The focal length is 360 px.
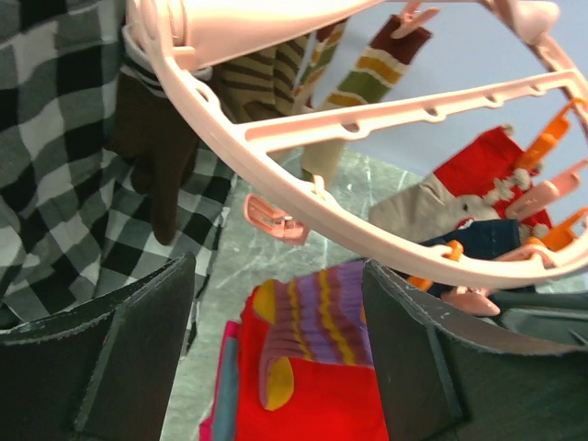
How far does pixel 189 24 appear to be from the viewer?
154mm

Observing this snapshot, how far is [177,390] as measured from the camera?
1.481ft

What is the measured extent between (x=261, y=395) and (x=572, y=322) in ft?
1.09

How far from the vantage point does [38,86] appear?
9.61 inches

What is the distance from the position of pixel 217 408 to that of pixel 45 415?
401mm

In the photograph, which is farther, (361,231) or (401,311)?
(361,231)

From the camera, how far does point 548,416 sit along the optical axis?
0.05 metres

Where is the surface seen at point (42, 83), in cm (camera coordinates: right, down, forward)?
(-17.3, -9.7, 24.6)

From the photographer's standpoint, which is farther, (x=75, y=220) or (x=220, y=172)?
(x=220, y=172)

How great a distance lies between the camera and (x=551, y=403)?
1.82 inches

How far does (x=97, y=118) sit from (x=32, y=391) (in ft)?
1.08

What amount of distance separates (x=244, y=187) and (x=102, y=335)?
1.745 ft

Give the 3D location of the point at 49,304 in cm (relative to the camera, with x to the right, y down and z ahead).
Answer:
(-24.9, 8.3, 36.3)

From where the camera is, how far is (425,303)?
9.5 centimetres

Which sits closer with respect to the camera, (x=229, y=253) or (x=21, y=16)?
(x=21, y=16)

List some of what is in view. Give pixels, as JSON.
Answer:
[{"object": "hanger ring", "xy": [367, 119]}]

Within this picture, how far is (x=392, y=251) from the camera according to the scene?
151 mm

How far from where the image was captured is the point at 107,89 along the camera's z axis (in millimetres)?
316
